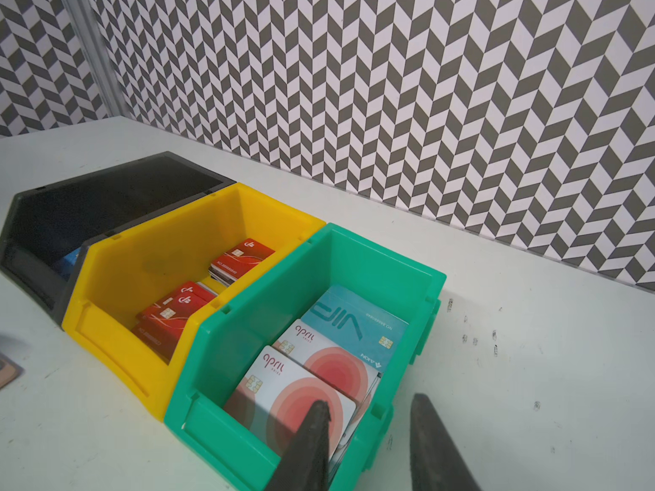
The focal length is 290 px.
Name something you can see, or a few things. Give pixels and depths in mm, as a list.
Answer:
- green bin (391, 270): 260 mm

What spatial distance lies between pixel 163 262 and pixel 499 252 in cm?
43.9

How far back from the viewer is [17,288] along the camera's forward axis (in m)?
0.30

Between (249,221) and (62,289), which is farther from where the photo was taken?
(249,221)

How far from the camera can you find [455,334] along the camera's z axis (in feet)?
0.98

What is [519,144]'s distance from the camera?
378 mm

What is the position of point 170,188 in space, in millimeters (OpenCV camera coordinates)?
(-199, -68, 378)

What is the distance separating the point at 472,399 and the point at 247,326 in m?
0.20

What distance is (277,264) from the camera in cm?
23.7

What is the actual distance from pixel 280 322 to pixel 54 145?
61.1cm

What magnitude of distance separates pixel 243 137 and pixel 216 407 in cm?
52.5

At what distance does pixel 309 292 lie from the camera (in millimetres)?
280

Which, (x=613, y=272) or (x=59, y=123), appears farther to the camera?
(x=59, y=123)

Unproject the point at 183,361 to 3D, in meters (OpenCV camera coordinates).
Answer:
(-0.091, 0.069, 0.186)

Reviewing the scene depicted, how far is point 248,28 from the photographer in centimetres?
48.6

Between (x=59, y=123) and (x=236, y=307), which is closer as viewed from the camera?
(x=236, y=307)

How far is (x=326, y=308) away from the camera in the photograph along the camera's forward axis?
282 mm

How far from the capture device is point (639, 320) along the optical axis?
0.33 m
